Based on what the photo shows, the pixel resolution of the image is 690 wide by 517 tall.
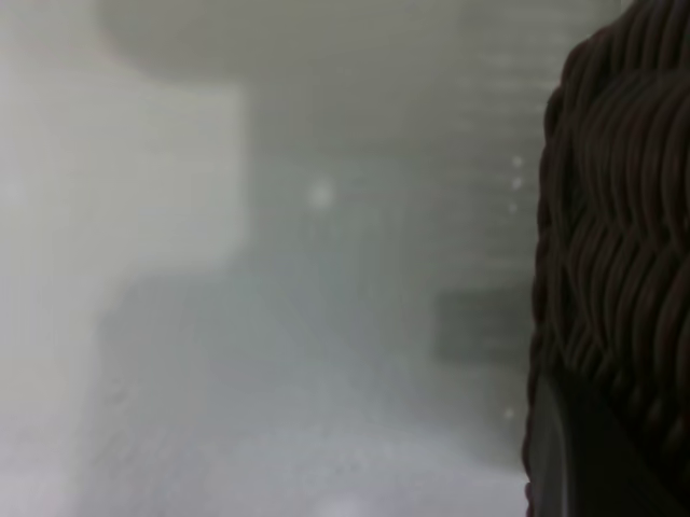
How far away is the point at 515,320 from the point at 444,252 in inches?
1.16

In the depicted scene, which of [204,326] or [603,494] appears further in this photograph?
[204,326]

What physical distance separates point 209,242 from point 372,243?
0.042 m

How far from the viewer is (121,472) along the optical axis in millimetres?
177

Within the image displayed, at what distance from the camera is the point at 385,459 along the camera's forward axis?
189mm

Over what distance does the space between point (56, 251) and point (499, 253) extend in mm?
113

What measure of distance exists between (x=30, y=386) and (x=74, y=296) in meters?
0.026

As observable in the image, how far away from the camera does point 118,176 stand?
0.159m

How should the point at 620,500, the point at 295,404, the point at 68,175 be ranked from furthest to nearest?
the point at 295,404 > the point at 68,175 > the point at 620,500

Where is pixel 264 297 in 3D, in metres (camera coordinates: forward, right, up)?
(0.172, -0.023, -0.008)

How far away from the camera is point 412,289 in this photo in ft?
0.585

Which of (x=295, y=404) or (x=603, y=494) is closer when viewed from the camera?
(x=603, y=494)

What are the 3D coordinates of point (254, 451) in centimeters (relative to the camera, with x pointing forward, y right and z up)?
(18.2, -2.7, -5.1)

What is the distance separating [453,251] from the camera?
0.582 ft

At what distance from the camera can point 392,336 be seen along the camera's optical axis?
181 millimetres

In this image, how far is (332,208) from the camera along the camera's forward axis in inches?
6.68

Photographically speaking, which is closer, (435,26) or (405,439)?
(435,26)

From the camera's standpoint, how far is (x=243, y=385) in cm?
17.7

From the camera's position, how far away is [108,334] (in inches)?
6.62

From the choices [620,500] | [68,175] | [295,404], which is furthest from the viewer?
[295,404]

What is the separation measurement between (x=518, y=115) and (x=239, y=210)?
75 millimetres

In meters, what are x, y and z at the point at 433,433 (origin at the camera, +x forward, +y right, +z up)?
(0.190, 0.023, -0.048)

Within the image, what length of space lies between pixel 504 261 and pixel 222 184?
7.8 centimetres
